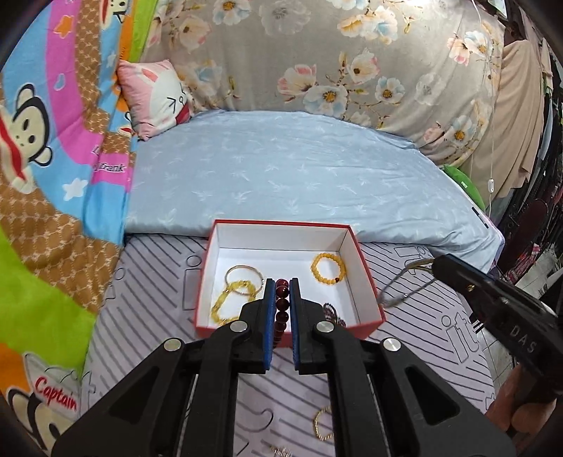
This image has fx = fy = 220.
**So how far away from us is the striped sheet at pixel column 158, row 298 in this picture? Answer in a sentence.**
The estimated depth of the striped sheet at pixel column 158, row 298 from the camera is 276 millimetres.

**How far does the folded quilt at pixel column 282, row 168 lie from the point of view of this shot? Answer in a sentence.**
The estimated depth of the folded quilt at pixel column 282, row 168 from the camera is 555 millimetres.

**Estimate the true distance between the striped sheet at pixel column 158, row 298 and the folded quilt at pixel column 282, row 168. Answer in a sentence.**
The estimated distance from the folded quilt at pixel column 282, row 168 to the striped sheet at pixel column 158, row 298 is 427 millimetres.

